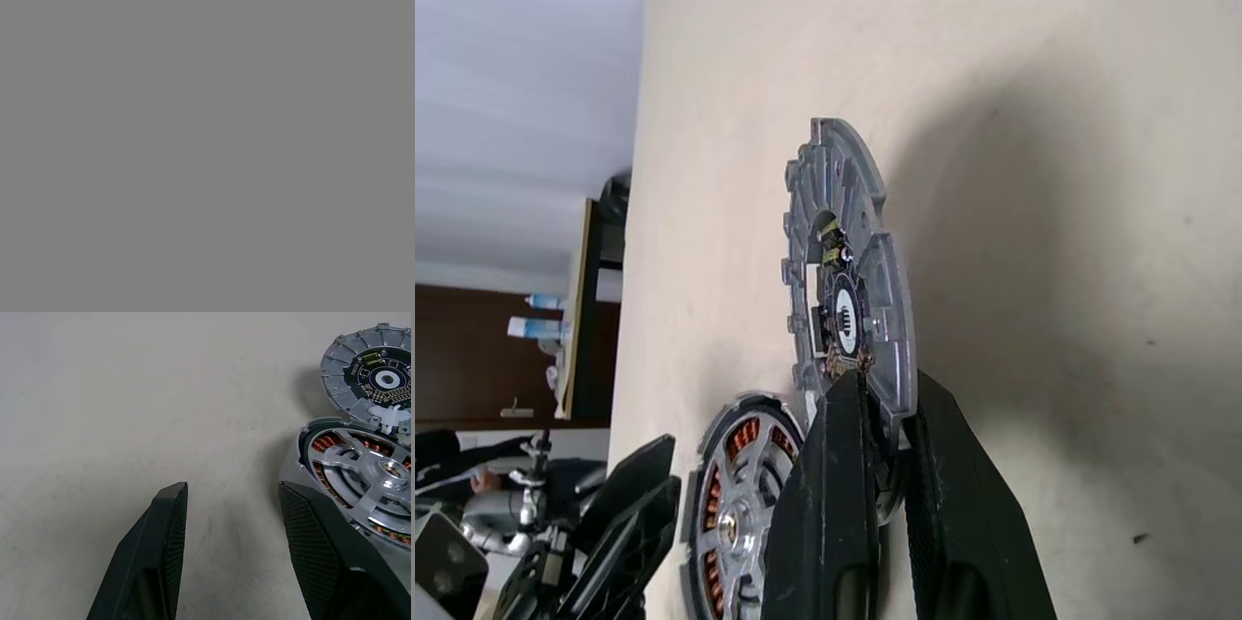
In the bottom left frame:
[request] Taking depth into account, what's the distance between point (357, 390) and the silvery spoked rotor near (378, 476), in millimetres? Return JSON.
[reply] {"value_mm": 77}
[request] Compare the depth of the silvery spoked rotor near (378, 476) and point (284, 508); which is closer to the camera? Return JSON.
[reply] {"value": "point (284, 508)"}
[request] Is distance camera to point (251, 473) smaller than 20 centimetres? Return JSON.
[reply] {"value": true}
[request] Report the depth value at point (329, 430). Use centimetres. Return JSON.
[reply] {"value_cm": 14.6}
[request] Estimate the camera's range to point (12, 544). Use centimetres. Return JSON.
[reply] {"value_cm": 12.2}
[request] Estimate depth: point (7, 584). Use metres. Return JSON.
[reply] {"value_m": 0.111}
